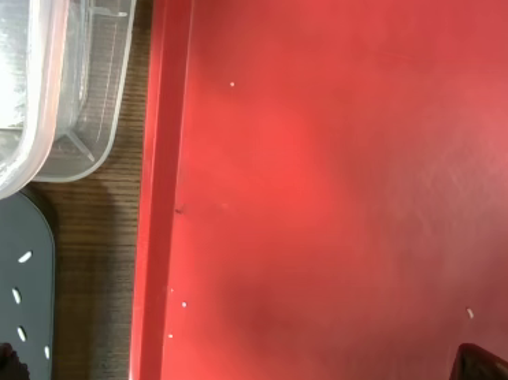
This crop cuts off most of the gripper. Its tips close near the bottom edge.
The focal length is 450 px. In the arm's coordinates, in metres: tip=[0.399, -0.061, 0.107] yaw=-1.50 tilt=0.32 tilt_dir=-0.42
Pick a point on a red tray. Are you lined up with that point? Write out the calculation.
Red tray: pixel (370, 183)
Spot straight below the gripper: (199, 239)
Error right in the image ≈ 0.083 m
Error up in the image ≈ 0.025 m
Image right, in the arm's axes = (cos(yaw), sin(yaw)) = (cos(-1.50), sin(-1.50)) = (0.071, -0.997)
Image up, in the arm's axes = (-sin(yaw), cos(yaw)) = (0.997, 0.071)
Move = error right × image right + error up × image up = 0.083 × (0.071, -0.997) + 0.025 × (0.997, 0.071) = (0.031, -0.081) m
Target = tip + move = (0.399, -0.061) + (0.031, -0.081) = (0.430, -0.142) m
Distance to move = √(0.031² + (-0.081)²) = 0.087 m
Lined up (within 0.02 m)? 0.087 ≥ 0.02, so no
